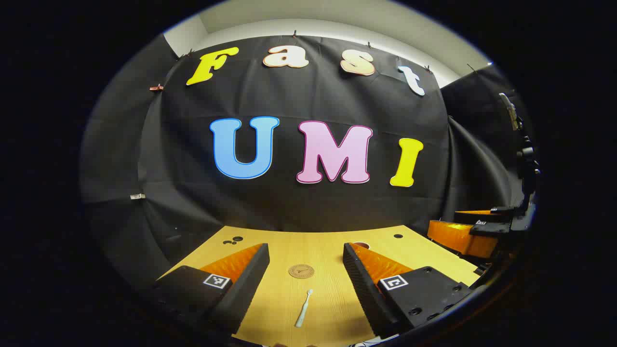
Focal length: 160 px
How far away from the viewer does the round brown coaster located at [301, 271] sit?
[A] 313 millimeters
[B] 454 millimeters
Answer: [B] 454 millimeters
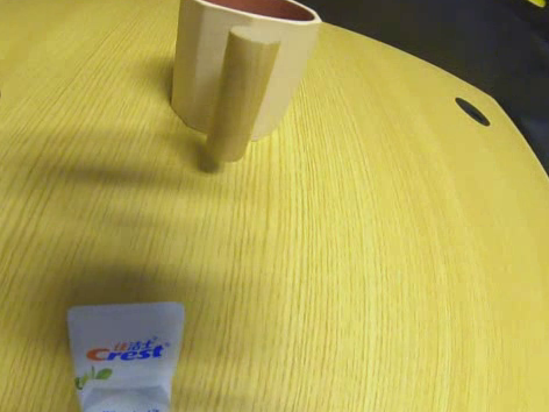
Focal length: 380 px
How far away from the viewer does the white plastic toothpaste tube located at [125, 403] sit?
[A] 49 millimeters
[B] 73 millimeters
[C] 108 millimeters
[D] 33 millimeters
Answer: [C] 108 millimeters
